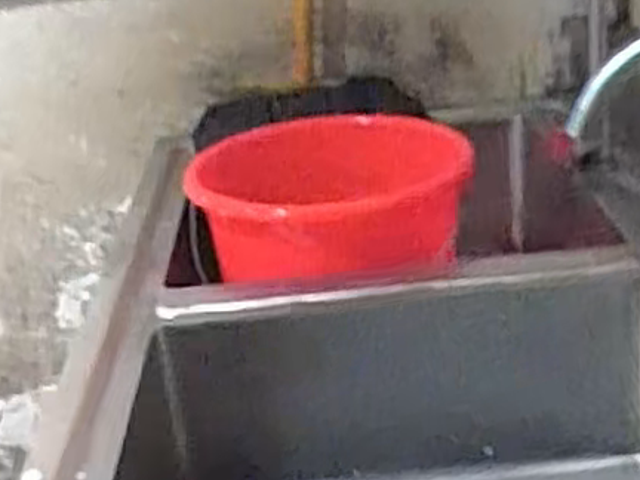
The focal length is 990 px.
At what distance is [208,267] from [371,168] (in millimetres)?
297

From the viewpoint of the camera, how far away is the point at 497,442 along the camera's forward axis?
1053mm

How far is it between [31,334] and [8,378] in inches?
4.04

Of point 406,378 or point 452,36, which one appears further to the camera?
point 452,36

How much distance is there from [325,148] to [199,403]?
1.346 ft

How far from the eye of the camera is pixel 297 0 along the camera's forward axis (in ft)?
4.937

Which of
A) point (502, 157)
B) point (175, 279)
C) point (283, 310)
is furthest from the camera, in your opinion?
point (502, 157)

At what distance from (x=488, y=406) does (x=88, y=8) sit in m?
0.889

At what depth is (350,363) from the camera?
1024 millimetres

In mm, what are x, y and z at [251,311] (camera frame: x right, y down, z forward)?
(-71, 74, 1012)

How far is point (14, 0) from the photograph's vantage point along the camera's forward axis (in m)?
1.535

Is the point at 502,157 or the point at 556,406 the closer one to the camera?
the point at 556,406

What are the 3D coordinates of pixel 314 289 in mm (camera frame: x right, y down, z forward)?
(-5, 51, 1016)

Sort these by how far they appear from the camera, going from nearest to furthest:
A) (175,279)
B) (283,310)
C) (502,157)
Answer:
(283,310) → (175,279) → (502,157)

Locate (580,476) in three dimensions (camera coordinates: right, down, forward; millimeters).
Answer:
(263, 239, 1008)

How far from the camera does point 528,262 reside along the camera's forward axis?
3.368ft

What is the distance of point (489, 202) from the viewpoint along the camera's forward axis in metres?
1.625

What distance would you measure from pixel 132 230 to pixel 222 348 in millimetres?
670

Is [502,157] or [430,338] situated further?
[502,157]

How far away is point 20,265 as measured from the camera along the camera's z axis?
1.743 meters

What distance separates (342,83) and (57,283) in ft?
2.029

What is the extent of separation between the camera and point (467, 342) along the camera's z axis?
102.2cm

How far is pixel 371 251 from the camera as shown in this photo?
108.9 cm
